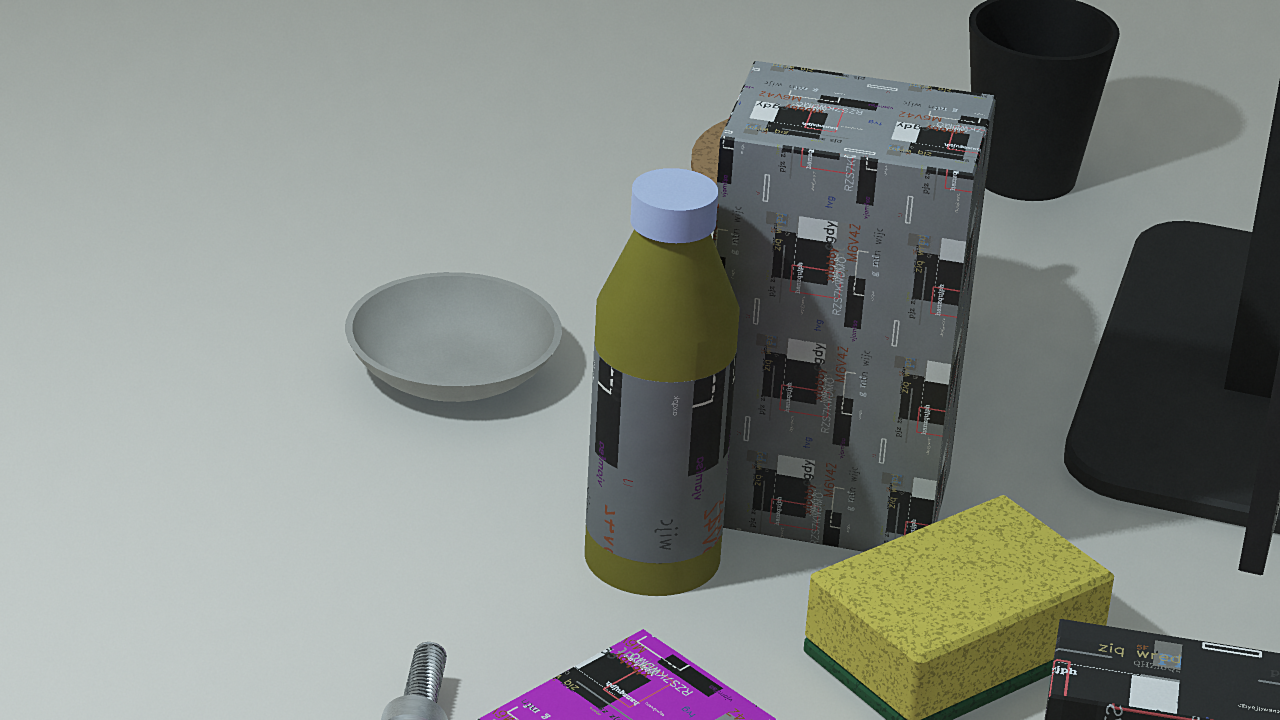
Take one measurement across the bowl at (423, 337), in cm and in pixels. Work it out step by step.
Real span ≈ 8.6 cm
Edges: (346, 337), (560, 337)
Apparent span = 560 - 346 = 214 px
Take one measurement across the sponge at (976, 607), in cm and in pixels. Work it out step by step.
Real span ≈ 10.4 cm
Edges: (826, 669), (1093, 559)
Apparent span = sqrt((1093 - 826)^2 + (669 - 559)^2) = 289 px
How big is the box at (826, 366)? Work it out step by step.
Real span ≈ 17.7 cm
Edges: (805, 541), (863, 76)
Apparent span = sqrt((863 - 805)^2 + (541 - 76)^2) = 469 px
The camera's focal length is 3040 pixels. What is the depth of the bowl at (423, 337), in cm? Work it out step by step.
Depth = focal length * real span / apparent span = 3040 * 8.6 / 214 = 122.2 cm
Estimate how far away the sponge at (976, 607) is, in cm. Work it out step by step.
Depth = focal length * real span / apparent span = 3040 * 10.4 / 289 = 109.4 cm
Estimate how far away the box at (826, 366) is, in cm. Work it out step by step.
Depth = focal length * real span / apparent span = 3040 * 17.7 / 469 = 114.7 cm
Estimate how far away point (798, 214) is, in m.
1.078
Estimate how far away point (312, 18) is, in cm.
150.9
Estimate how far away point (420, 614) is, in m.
1.102
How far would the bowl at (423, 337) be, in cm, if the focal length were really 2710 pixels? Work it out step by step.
Depth = focal length * real span / apparent span = 2710 * 8.6 / 214 = 108.9 cm
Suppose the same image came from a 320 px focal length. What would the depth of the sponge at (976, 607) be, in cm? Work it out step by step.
Depth = focal length * real span / apparent span = 320 * 10.4 / 289 = 11.5 cm
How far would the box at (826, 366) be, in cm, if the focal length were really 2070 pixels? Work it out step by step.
Depth = focal length * real span / apparent span = 2070 * 17.7 / 469 = 78.1 cm
